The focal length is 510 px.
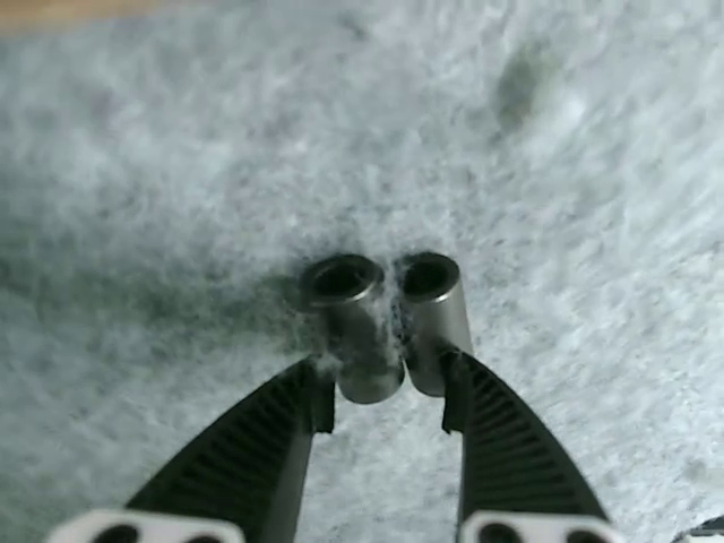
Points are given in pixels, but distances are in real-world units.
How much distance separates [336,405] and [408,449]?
32mm

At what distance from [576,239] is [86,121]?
0.337 ft

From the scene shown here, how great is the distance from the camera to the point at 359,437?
0.488ft

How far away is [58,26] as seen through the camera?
7.8 centimetres

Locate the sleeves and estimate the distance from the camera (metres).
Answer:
(345, 306), 0.102 metres

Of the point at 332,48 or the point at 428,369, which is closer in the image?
the point at 332,48

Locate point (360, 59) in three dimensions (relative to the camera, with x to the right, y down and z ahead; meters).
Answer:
(-0.003, -0.037, 0.088)

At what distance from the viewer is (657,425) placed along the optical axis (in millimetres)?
171

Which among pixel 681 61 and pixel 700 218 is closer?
pixel 681 61

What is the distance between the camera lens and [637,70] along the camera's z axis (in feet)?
0.318

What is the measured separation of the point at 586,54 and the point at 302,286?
0.072 m

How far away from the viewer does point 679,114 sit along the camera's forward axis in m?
0.104

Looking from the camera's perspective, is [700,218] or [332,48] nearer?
[332,48]

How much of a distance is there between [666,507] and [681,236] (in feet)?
0.459

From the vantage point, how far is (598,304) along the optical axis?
0.134 metres

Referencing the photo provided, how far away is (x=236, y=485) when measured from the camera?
0.272 ft

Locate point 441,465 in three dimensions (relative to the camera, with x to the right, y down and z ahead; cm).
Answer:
(2.1, 6.2, 16.3)

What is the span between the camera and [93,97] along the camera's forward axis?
0.085 meters
